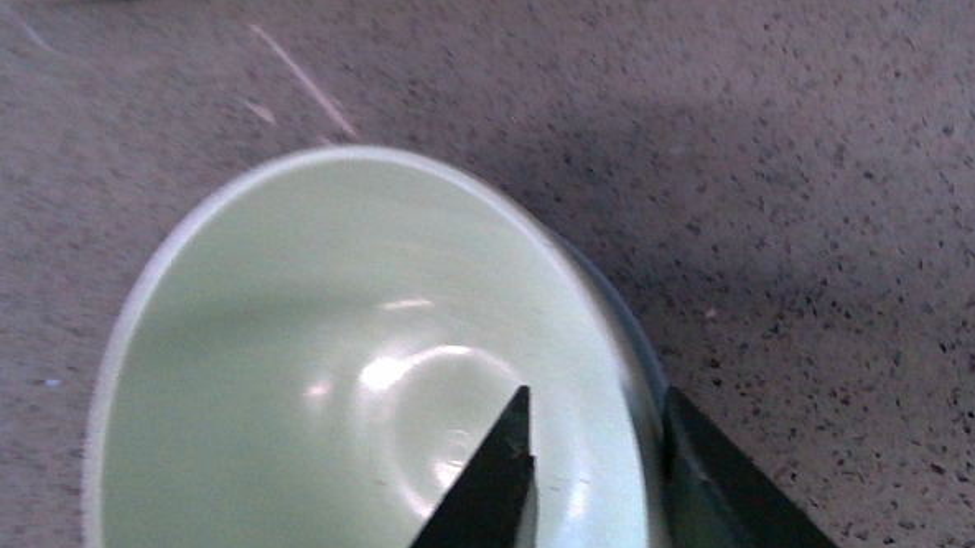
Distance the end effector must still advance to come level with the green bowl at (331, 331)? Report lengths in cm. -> 5.5 centimetres.
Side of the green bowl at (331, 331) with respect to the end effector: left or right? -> I'm going with left.
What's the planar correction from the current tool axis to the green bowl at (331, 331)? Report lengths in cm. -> It's 5.6 centimetres to the left and 2.7 centimetres down.
